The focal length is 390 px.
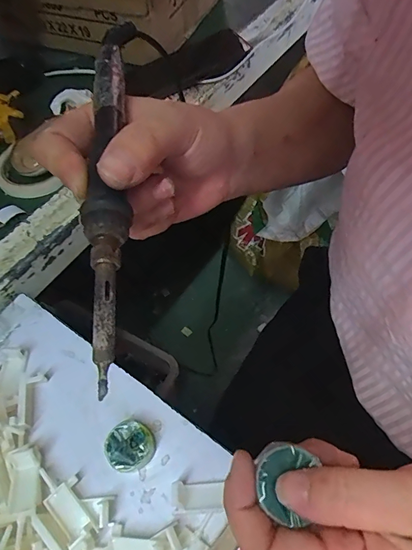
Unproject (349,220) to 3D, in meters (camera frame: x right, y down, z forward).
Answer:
(0.096, -0.036, 0.261)

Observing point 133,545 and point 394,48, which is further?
point 133,545

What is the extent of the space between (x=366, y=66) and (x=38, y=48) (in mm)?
511

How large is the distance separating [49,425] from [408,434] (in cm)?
26.7

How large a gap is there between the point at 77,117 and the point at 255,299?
3.068 feet

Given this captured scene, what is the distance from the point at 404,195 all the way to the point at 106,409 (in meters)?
0.26

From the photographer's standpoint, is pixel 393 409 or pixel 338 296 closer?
pixel 393 409

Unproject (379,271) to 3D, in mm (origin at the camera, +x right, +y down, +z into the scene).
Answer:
(105, -2, 236)

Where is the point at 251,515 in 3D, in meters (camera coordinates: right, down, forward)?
(0.019, 0.101, 0.165)

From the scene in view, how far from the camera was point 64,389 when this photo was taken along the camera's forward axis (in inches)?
12.75

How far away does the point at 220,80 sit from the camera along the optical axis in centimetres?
49.9

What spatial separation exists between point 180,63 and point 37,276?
39.6cm

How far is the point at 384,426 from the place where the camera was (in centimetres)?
28.4

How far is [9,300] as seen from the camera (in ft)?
1.22

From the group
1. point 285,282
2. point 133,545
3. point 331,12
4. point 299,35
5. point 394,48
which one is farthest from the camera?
point 285,282

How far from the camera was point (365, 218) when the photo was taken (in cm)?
23.7

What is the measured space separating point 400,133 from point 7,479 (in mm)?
334

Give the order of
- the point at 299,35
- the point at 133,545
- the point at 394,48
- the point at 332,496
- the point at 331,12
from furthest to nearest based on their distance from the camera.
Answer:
the point at 299,35, the point at 331,12, the point at 133,545, the point at 394,48, the point at 332,496

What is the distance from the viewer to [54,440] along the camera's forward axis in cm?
30.4

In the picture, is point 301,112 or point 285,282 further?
point 285,282

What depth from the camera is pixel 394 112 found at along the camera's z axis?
216mm

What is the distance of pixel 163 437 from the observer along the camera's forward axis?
11.72 inches

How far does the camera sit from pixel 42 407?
31.6 cm
